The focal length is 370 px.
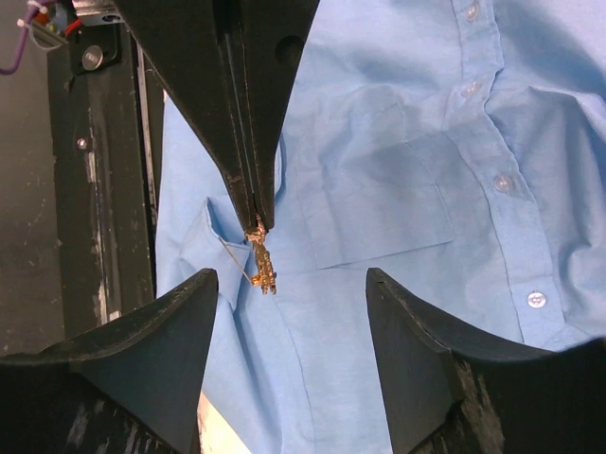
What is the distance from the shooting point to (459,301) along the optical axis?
277 mm

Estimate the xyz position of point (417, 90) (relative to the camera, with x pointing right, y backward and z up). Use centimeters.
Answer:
(8.9, -29.4, 11.0)

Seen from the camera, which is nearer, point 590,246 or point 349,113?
point 590,246

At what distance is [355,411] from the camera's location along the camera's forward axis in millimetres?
304

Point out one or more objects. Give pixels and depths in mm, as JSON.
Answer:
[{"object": "brooch", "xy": [262, 262], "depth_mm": 152}]

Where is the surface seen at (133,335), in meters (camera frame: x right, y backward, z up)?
(-0.039, -0.083, -0.024)

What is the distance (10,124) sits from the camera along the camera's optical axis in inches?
18.49

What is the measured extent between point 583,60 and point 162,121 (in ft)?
1.21

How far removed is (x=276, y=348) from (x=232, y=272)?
0.263 feet

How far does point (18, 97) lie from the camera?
47.0cm

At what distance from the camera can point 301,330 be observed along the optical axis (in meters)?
0.32

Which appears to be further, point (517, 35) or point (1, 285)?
point (1, 285)

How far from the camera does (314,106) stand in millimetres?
331

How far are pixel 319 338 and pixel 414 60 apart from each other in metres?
0.24

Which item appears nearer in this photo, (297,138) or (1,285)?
(297,138)

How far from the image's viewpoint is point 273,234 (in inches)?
13.16

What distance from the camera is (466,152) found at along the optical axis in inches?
9.71

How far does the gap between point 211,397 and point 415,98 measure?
0.990ft
